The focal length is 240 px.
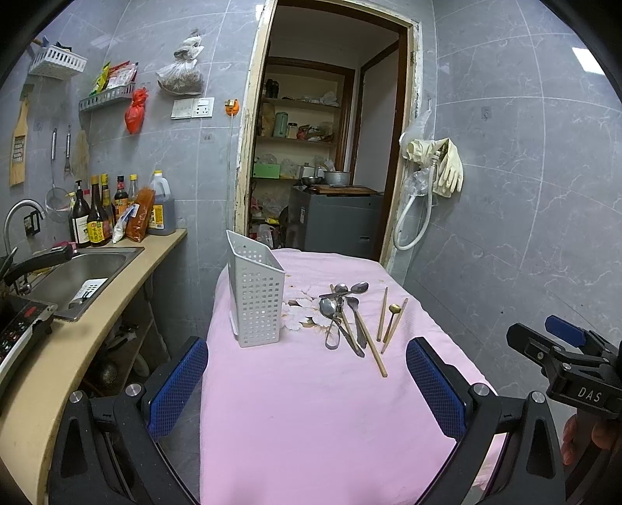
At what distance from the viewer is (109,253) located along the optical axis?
0.615 meters

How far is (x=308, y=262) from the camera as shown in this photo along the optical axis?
0.697m

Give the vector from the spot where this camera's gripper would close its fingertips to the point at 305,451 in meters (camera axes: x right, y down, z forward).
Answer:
(-0.002, 0.178, 0.092)

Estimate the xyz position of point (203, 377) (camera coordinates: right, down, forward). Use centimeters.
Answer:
(-15.6, 16.0, 31.3)

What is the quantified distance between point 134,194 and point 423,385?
1.076m

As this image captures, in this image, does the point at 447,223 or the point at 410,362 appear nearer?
the point at 410,362

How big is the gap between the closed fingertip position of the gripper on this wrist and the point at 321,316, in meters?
0.362

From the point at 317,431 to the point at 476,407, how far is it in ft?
0.834

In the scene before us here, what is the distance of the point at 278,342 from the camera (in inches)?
15.84

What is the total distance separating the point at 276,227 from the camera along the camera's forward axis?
6.682 ft

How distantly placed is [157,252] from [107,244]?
29.0 cm

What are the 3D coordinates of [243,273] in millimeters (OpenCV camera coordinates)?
(-87, 3, 320)

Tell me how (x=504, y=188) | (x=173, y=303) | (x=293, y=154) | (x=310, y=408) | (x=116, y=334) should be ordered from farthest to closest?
1. (x=293, y=154)
2. (x=173, y=303)
3. (x=116, y=334)
4. (x=504, y=188)
5. (x=310, y=408)

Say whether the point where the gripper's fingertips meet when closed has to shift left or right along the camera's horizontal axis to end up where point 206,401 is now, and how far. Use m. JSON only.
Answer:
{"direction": "left", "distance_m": 0.136}

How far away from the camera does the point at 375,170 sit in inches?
61.90

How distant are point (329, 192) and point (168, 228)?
35.70 inches

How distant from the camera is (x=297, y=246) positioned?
157.9cm

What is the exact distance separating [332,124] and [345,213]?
125.0 centimetres

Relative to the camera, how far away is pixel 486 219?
66.6 cm

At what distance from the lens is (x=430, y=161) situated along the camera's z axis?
2.661 feet

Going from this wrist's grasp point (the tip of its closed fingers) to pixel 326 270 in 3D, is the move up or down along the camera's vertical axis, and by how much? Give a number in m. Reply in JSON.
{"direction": "up", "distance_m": 0.037}

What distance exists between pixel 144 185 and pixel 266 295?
84.5 cm

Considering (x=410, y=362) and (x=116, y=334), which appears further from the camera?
(x=116, y=334)

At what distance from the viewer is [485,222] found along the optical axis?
0.671 meters

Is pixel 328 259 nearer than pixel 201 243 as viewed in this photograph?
Yes

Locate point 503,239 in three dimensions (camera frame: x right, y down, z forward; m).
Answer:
(0.656, -0.107, 0.597)

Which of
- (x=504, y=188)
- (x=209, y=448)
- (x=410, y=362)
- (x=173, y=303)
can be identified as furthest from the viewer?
(x=173, y=303)
